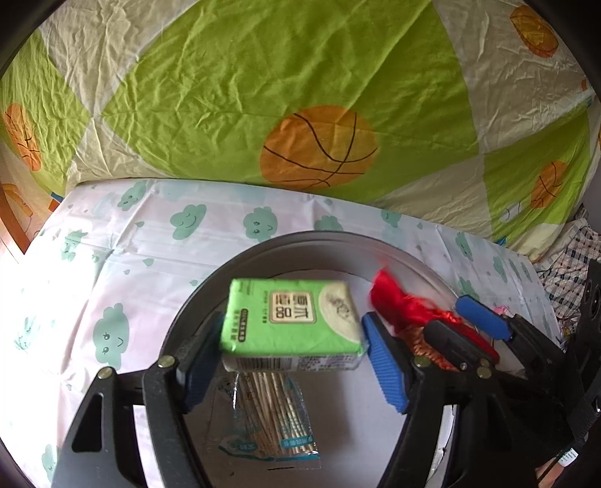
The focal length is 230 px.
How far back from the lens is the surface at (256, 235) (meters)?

0.280 metres

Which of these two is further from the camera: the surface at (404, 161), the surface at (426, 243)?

the surface at (426, 243)

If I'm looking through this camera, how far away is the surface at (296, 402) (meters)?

0.140 metres

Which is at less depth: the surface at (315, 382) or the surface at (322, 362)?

the surface at (322, 362)

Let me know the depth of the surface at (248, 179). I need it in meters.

0.306 metres

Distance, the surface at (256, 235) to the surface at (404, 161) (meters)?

0.229 metres

